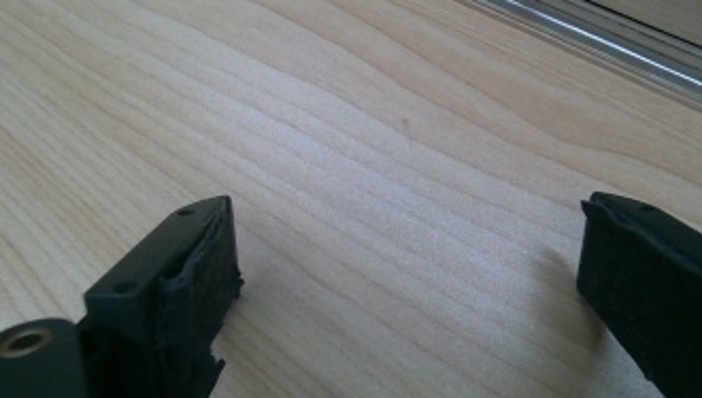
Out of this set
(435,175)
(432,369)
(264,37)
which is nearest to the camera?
(432,369)

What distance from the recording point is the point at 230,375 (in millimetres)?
95

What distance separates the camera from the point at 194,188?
0.117 m

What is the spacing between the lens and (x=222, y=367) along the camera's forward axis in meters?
0.095

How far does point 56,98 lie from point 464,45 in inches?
4.66

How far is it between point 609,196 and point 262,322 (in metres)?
0.074

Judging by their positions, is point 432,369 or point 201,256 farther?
point 432,369

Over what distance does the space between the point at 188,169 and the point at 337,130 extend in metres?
0.039

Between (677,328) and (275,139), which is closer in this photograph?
(677,328)

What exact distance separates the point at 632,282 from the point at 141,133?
0.388ft

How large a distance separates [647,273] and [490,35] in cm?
9.3

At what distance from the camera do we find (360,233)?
0.358 feet

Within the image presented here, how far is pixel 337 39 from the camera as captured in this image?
5.49 inches

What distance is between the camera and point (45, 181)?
119mm

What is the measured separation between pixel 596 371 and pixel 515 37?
0.096 m

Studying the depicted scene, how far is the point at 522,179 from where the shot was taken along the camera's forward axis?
0.375 feet

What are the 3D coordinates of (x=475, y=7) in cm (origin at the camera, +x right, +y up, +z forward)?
(4.0, 6.1, 14.4)

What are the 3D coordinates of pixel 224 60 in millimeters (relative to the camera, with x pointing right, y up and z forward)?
(-37, 41, 137)

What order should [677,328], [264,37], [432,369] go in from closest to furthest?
[677,328] → [432,369] → [264,37]

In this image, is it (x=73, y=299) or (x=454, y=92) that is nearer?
(x=73, y=299)

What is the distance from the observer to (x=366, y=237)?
0.109 m

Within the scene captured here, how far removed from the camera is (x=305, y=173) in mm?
117

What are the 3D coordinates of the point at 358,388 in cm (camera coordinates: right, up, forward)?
(0.2, -3.8, 9.3)
